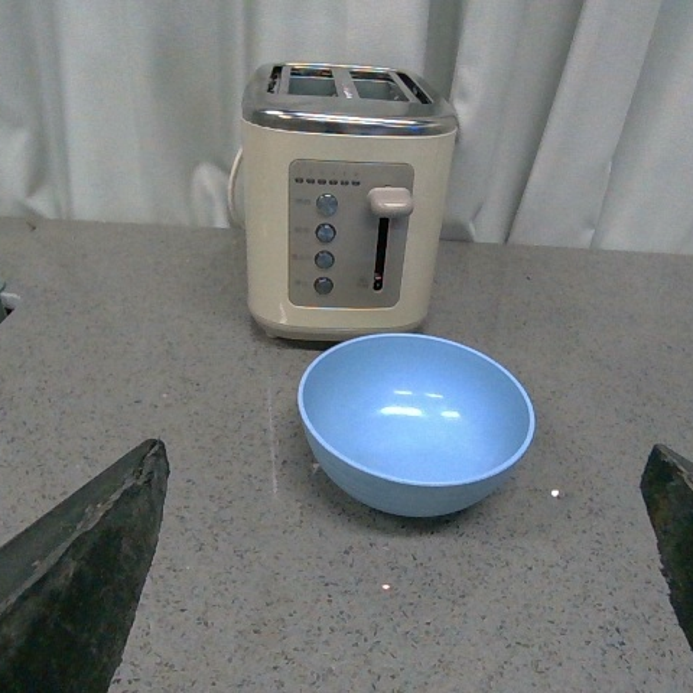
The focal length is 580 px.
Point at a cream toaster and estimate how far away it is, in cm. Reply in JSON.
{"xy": [345, 143], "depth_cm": 38.5}
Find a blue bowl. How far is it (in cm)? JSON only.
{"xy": [416, 422], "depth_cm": 39.7}
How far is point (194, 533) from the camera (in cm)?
31.9
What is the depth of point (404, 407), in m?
0.403
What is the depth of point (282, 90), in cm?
44.8
